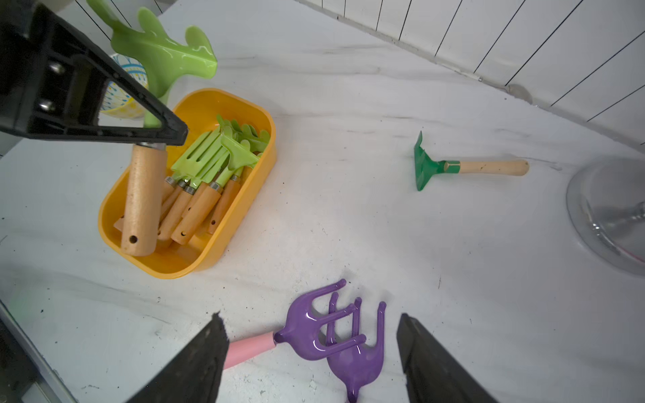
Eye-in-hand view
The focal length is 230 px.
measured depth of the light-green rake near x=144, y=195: 0.197 m
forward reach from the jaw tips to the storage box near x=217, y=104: 0.319 m
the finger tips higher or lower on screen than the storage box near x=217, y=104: Lower
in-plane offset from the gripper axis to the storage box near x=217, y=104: 0.156 m to the left and 0.056 m up
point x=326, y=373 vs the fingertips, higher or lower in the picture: Lower
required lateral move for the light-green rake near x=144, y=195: Left
